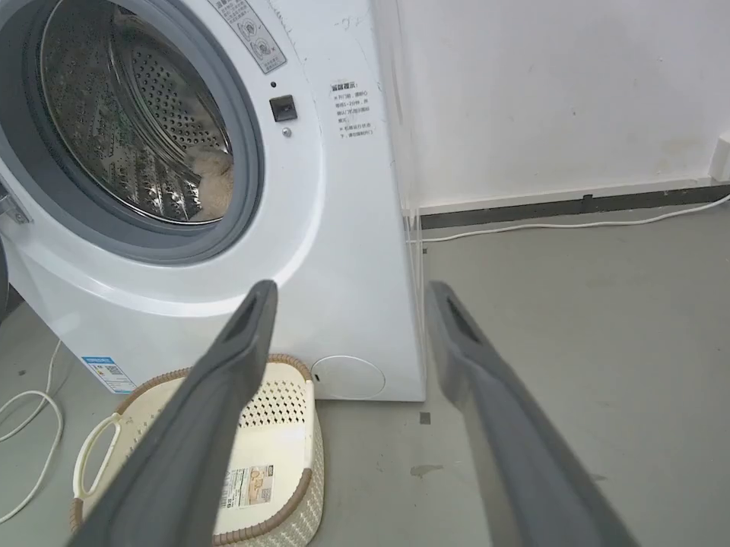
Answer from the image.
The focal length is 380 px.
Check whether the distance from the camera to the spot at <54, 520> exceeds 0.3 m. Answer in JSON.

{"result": true}

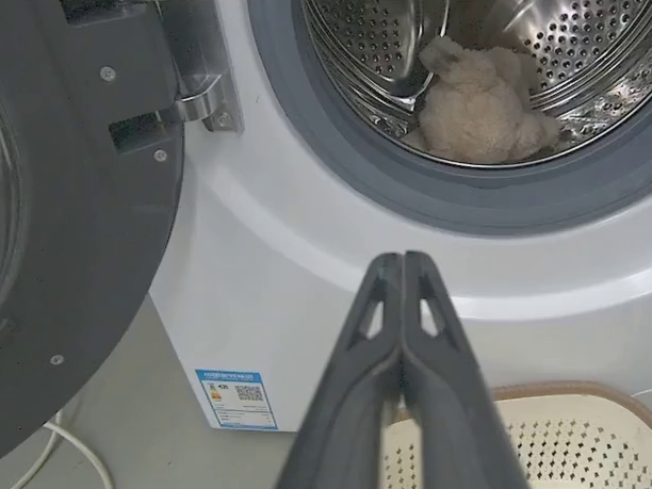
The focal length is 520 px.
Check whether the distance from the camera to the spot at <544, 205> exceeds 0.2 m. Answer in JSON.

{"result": true}

